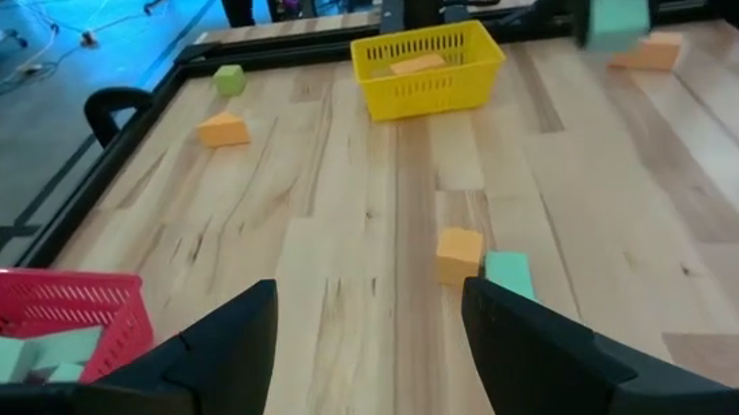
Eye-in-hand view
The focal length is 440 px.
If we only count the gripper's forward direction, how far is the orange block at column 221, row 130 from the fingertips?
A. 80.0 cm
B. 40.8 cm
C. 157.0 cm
B
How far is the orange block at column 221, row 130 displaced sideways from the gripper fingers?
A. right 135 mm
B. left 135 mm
B
